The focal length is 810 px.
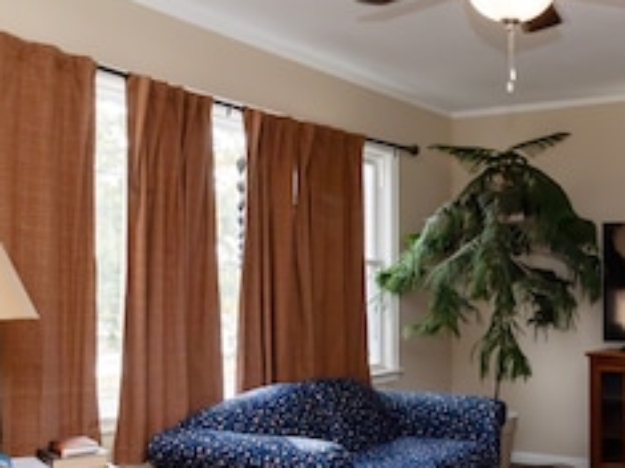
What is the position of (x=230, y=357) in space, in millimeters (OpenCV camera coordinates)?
(-365, 603, 4068)

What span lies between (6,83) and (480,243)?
2398 millimetres

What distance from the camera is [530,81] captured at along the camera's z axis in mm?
4846

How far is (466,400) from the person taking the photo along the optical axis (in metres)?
4.01

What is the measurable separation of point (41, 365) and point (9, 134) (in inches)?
32.3

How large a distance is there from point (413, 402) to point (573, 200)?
192 cm

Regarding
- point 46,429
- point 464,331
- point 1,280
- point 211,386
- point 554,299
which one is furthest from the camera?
point 464,331

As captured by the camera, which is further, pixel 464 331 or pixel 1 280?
pixel 464 331

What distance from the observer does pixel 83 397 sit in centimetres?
334

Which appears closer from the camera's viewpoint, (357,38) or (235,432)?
(235,432)

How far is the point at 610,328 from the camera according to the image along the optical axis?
15.0ft

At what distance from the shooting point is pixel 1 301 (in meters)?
2.69

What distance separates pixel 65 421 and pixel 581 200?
11.1 ft

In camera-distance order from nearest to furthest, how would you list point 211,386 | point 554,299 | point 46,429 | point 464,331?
point 46,429 < point 211,386 < point 554,299 < point 464,331

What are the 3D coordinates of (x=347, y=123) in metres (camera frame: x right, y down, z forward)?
(0.23, -0.62, 4.83)

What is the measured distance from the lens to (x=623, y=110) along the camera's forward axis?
502 centimetres

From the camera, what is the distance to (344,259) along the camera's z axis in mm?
4574

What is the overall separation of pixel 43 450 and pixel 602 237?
3.25 m

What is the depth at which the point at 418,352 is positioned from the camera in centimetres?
536

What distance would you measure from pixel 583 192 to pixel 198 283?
2660mm

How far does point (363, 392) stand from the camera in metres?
4.09

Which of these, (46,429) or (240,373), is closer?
(46,429)

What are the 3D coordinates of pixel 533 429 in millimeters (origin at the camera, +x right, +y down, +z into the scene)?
(1498, 1331, 5292)
